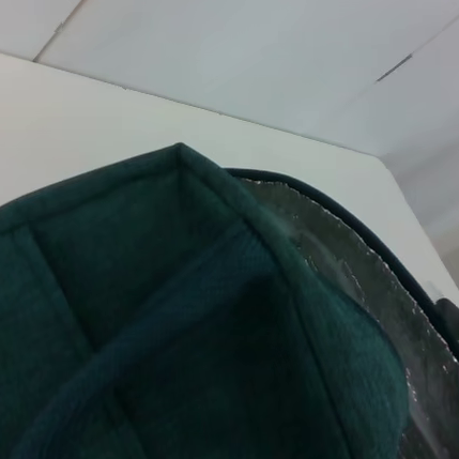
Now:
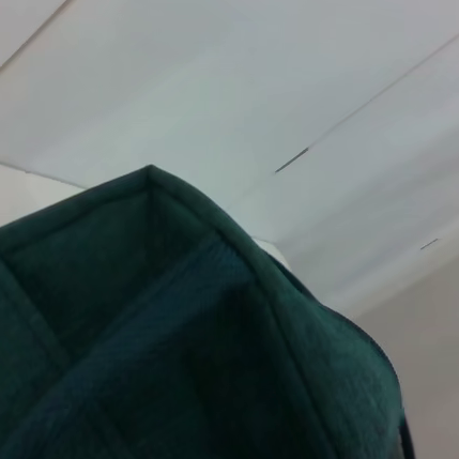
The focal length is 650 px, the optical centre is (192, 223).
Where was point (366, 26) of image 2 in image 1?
out of view
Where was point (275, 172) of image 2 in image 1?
[375, 82]
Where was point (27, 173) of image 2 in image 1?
[124, 89]
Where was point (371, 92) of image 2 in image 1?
out of view
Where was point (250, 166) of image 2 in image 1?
[347, 76]
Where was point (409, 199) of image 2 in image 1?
out of view
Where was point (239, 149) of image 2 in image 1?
[333, 59]
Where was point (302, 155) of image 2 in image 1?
[403, 63]
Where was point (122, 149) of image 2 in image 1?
[213, 63]
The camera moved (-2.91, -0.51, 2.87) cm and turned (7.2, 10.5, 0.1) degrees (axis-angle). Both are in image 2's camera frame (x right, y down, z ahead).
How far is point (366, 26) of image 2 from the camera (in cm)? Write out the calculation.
Same point in image 1: out of view, so can't triangulate
Depth by eye: about 55.5 cm
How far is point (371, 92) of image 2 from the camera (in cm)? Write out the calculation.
Same point in image 1: out of view, so can't triangulate
Depth by eye: about 66.5 cm
